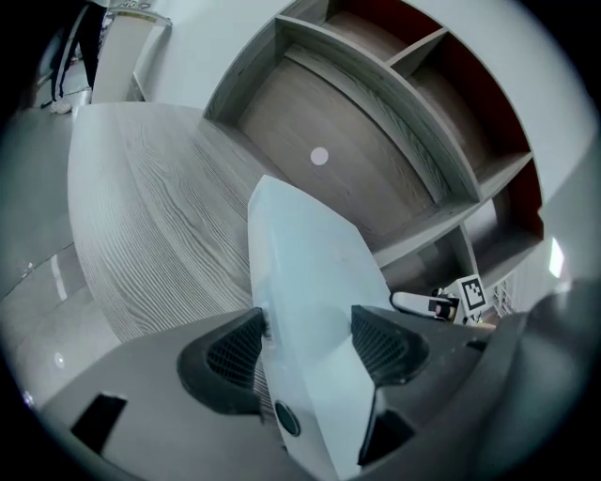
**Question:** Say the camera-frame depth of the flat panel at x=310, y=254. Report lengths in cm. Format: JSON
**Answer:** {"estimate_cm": 11}

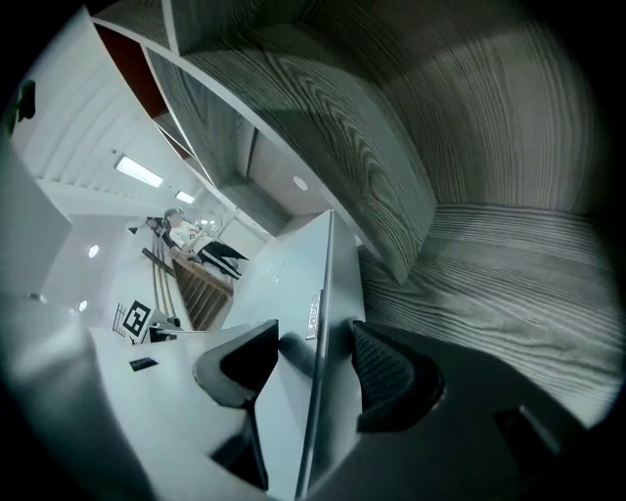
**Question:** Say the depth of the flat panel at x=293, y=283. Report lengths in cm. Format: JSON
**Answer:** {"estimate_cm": 13}

